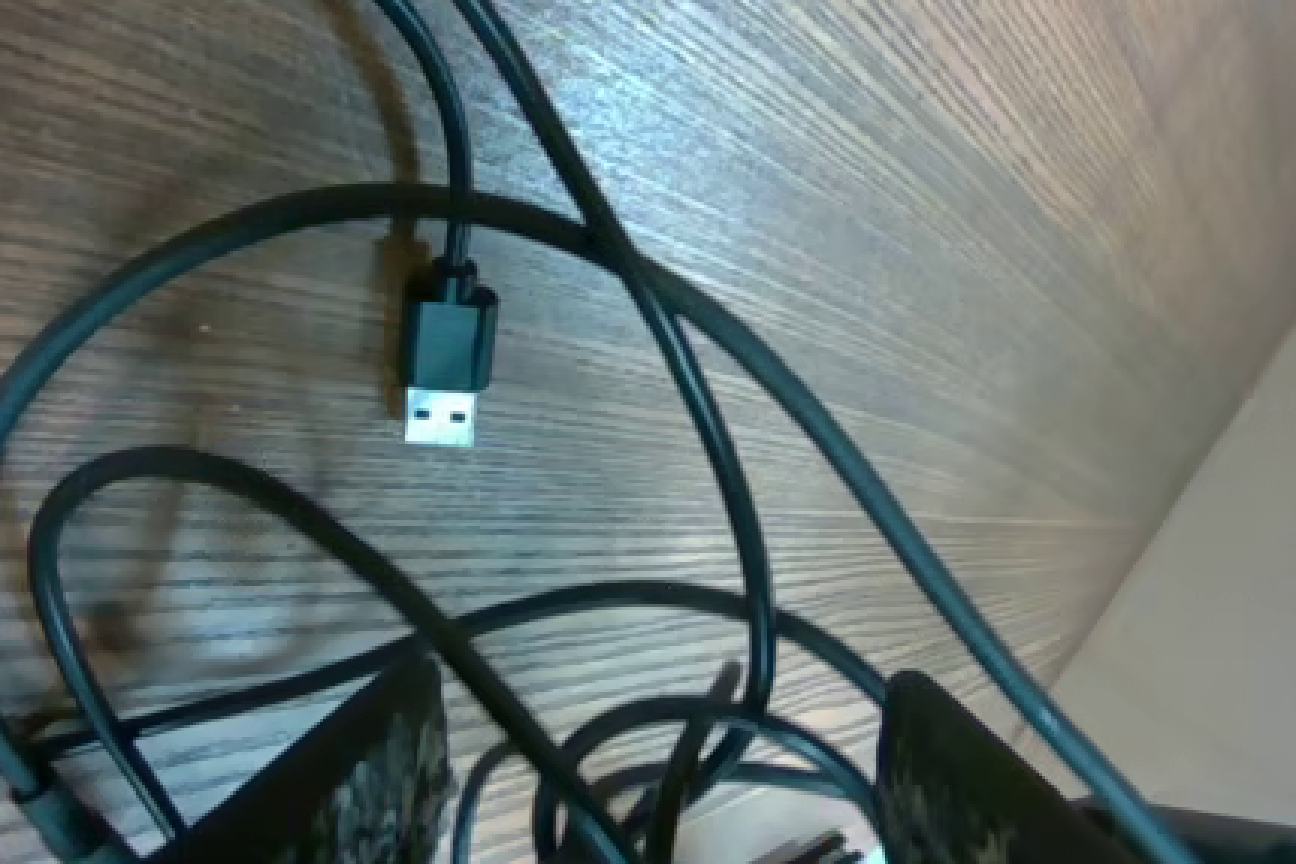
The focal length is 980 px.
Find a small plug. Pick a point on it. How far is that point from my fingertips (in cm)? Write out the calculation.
Where the fingertips would meet: pixel (665, 712), depth ≈ 9.5 cm
Small plug: pixel (448, 336), depth ≈ 15.8 cm
Forward = object depth - fingertip depth = 15.8 - 9.5 = 6.3 cm
Right of the fingertips ≈ -3.6 cm
Down from the fingertips ≈ -3.8 cm
Straight-line distance = sqrt(forward^2 + right^2 + down^2) = sqrt(6.3^2 + (-3.6)^2 + (-3.8)^2) = 8.2 cm
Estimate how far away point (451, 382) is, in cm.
16.2
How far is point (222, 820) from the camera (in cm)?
6.2
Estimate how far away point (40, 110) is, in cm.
10.9
